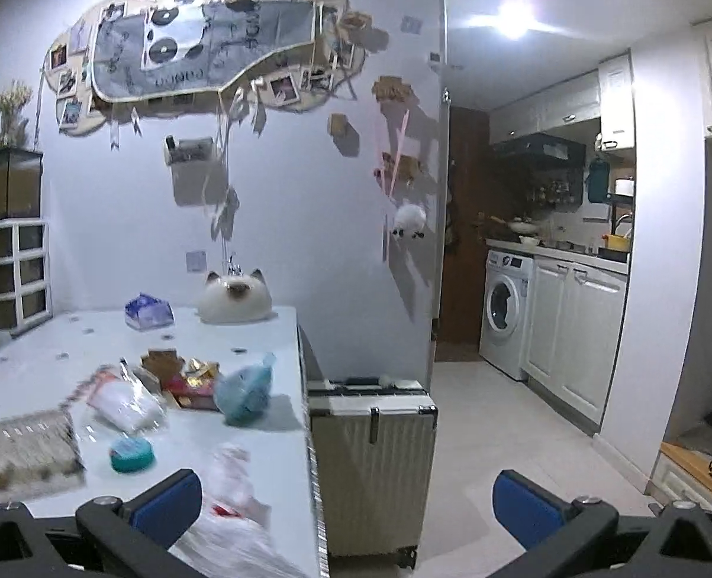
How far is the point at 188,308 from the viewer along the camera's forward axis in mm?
1160

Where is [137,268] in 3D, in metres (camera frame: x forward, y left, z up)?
(1.151, 0.615, 0.079)

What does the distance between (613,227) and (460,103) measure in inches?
67.47

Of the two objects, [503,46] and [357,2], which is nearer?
[357,2]

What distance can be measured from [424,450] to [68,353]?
2.950ft

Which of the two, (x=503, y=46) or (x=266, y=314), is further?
(x=503, y=46)

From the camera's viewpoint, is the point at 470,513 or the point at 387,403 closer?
the point at 387,403

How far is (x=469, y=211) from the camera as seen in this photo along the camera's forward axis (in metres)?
3.447

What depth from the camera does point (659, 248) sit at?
1.578m

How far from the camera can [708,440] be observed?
136.5cm

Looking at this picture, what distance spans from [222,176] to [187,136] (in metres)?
0.158

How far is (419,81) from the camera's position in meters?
1.182

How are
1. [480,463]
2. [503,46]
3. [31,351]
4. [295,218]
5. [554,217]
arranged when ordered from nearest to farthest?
[31,351], [295,218], [480,463], [503,46], [554,217]

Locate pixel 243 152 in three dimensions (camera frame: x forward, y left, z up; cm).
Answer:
(115.1, 30.1, 38.3)

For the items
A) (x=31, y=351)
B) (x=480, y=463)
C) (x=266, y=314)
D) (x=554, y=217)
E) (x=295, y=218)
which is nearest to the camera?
(x=31, y=351)

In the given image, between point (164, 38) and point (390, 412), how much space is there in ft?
4.019

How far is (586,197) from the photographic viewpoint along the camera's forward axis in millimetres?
2796

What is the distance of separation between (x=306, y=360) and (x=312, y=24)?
3.247 feet

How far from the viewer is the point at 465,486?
1.615 metres

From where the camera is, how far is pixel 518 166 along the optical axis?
3.328 m

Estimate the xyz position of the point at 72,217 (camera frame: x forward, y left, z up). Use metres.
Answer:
(1.096, 0.818, 0.247)

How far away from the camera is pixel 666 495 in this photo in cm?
134.6

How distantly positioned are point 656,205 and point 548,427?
130.1 cm
